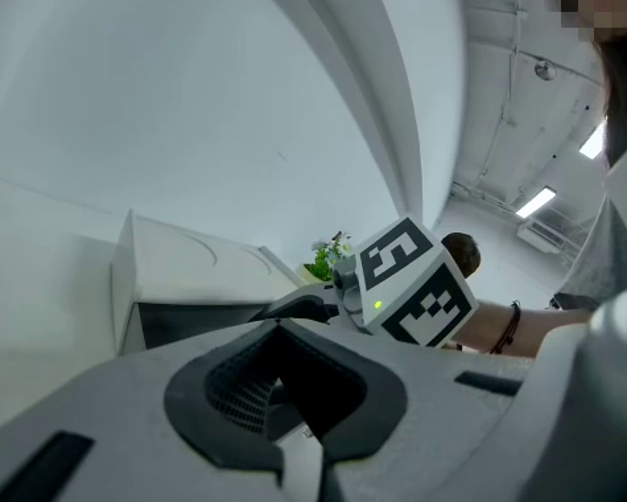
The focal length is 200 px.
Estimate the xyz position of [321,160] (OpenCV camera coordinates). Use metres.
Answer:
(0.034, -0.305, 0.640)

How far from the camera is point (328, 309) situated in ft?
0.65

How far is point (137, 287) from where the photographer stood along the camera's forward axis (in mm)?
108

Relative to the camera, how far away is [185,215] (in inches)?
14.94

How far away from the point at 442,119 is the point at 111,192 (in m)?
1.68

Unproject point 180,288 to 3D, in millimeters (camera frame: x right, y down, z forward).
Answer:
(-112, 36, 147)

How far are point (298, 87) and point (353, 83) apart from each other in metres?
0.27

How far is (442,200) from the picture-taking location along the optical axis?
3253 mm

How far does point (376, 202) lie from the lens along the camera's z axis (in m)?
1.25

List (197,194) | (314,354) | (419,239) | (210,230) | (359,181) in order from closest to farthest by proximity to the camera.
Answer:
(314,354)
(419,239)
(197,194)
(210,230)
(359,181)

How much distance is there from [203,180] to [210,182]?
0.058ft

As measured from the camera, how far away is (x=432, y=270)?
0.370 ft

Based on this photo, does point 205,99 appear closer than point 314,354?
No

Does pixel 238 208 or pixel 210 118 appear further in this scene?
pixel 238 208

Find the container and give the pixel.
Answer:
(193, 321)

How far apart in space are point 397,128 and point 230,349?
1.05 metres

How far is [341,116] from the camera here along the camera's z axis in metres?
0.60

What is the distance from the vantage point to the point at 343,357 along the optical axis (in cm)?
7.8
